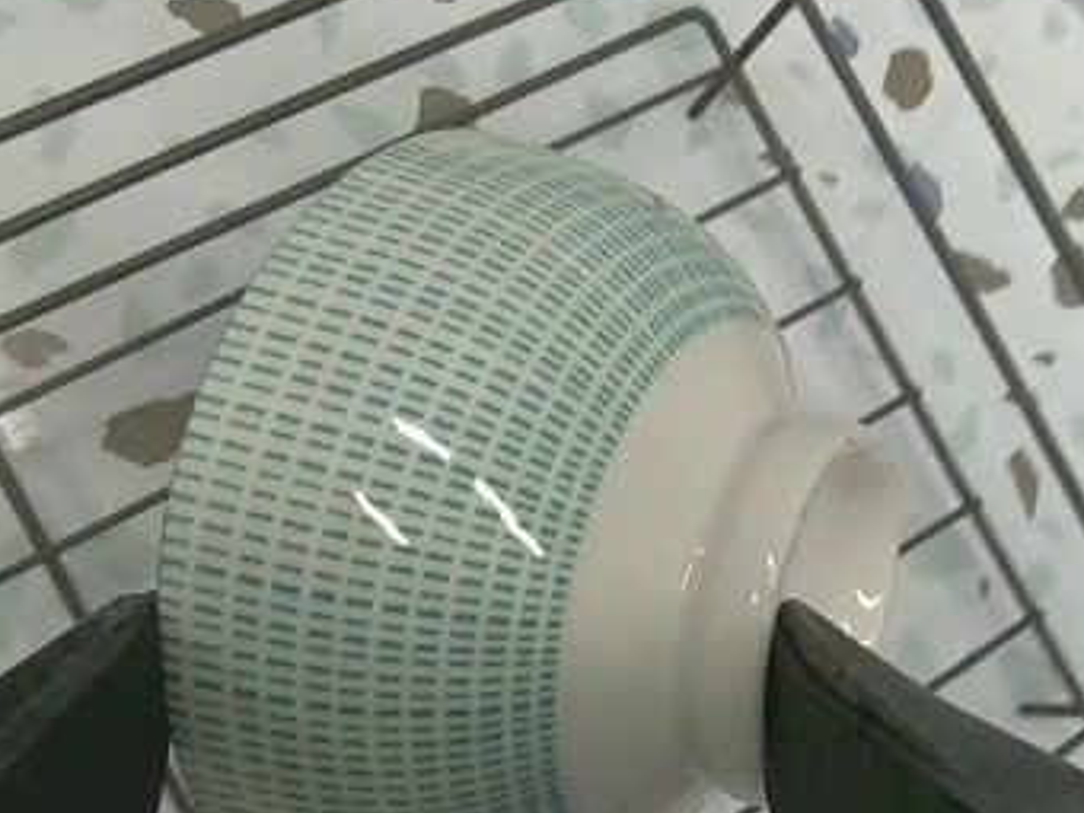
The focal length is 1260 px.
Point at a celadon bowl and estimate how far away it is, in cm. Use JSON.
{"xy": [451, 527], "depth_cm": 13.2}
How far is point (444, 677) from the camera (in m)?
0.13
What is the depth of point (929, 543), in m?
0.32
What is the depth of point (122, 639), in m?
0.13
